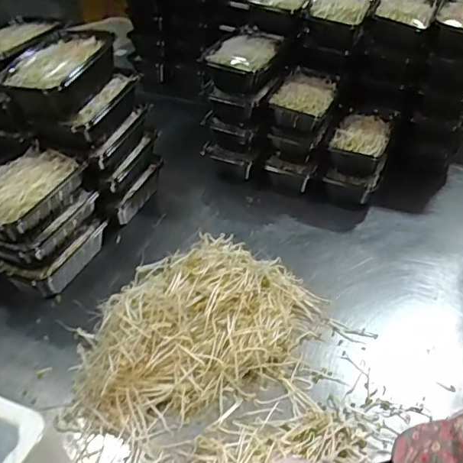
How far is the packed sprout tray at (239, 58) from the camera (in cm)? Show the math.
Opposite edges: (201, 59), (284, 59)
Physical span ≈ 16.4 cm
Span in the image = 284 - 201 = 83 px
Focal length ≈ 480 px
Distance = focal length * physical span / span in the image = 480 * 16.4 / 83 = 94.8 cm
